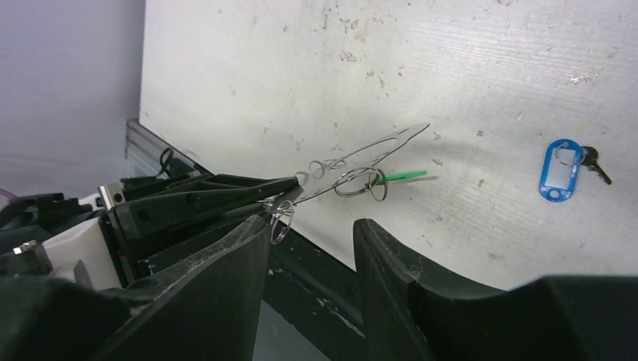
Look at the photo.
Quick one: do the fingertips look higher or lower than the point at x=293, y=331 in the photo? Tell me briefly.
The fingertips are higher in the photo.

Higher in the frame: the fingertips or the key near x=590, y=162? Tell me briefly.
In the frame, the key near x=590, y=162 appears higher than the fingertips.

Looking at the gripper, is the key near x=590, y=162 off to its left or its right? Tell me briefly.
Should be right.

